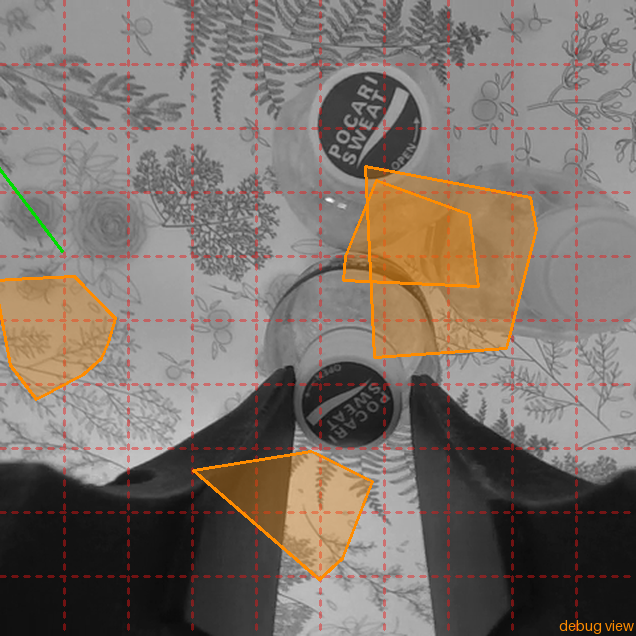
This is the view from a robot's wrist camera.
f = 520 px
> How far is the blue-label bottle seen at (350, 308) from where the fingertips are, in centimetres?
2.7 cm
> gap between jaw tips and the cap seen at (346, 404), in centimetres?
1.4 cm
